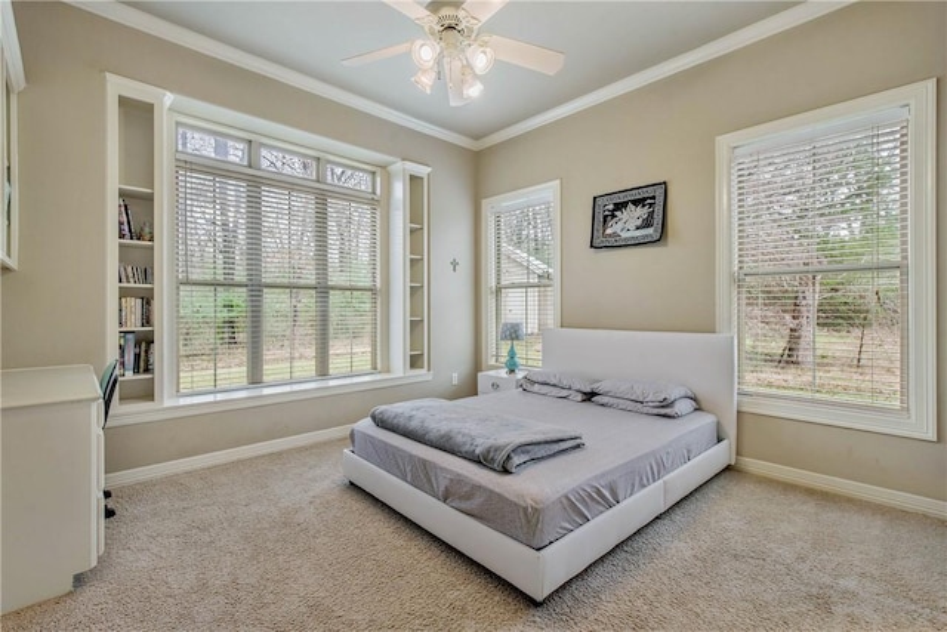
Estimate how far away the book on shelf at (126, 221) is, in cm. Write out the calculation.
Opposite edges: (123, 198), (125, 239)
Actual size ≈ 28.1 cm
Size in the image = sqrt((125 - 123)^2 + (239 - 198)^2) = 41 px
Focal length ≈ 430 px
Depth = focal length * actual size / size in the image = 430 * 28.1 / 41 = 294.7 cm
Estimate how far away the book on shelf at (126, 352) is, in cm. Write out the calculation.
Opposite edges: (127, 332), (127, 376)
Actual size ≈ 30.3 cm
Size in the image = 376 - 332 = 44 px
Depth = focal length * actual size / size in the image = 430 * 30.3 / 44 = 296.1 cm
